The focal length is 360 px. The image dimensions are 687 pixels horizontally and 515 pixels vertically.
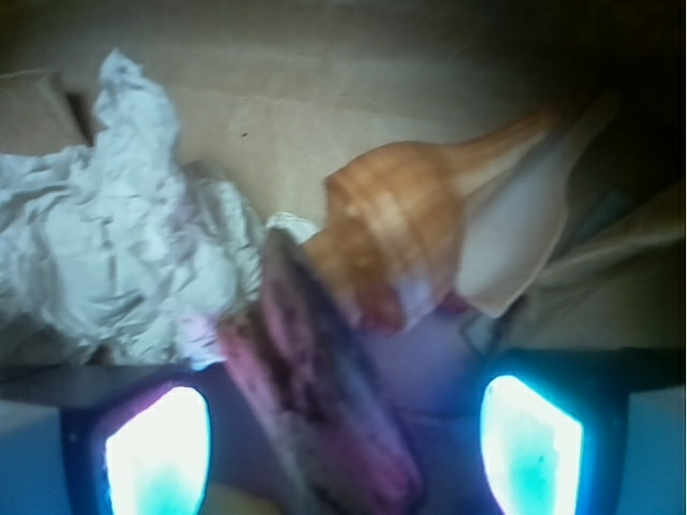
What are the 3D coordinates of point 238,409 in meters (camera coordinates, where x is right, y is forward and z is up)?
(-0.019, 0.075, -0.031)

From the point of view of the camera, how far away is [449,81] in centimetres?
7.3

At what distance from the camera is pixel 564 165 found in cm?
6.3

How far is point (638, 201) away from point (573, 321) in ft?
0.092

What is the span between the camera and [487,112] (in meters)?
0.072

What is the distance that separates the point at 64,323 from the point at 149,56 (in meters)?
0.064

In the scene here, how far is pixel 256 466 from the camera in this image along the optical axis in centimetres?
7.4

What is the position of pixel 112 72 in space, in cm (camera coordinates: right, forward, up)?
(-2.8, 4.4, 2.5)

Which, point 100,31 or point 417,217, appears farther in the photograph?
point 100,31

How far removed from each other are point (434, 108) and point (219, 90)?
47 mm

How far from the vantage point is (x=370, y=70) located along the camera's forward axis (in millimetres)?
75

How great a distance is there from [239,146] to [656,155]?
88 mm

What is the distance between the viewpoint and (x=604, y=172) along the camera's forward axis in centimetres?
6.8

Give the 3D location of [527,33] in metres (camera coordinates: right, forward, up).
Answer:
(0.042, 0.068, 0.047)

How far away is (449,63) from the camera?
0.073 metres

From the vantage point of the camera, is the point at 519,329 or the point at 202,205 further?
the point at 519,329

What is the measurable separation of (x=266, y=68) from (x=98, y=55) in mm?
42

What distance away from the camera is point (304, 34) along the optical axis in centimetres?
7.6

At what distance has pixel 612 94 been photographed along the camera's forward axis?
0.216 feet

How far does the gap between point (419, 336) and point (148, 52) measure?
0.089 meters

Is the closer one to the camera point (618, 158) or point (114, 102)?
point (114, 102)
